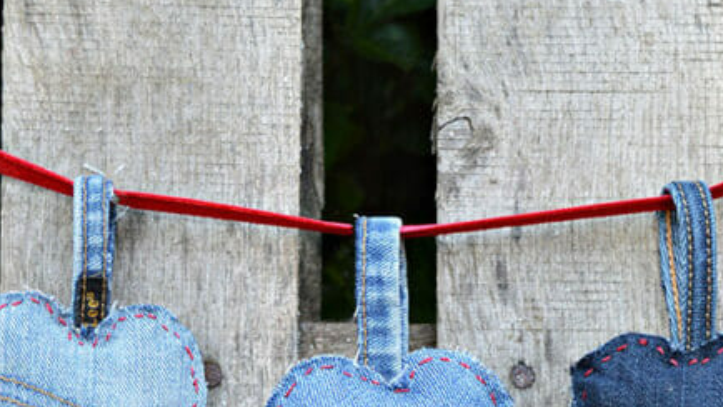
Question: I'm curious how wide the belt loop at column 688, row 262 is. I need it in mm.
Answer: 17 mm

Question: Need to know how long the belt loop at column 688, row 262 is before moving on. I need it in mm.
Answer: 54 mm

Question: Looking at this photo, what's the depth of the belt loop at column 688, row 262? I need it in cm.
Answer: 63.1 cm

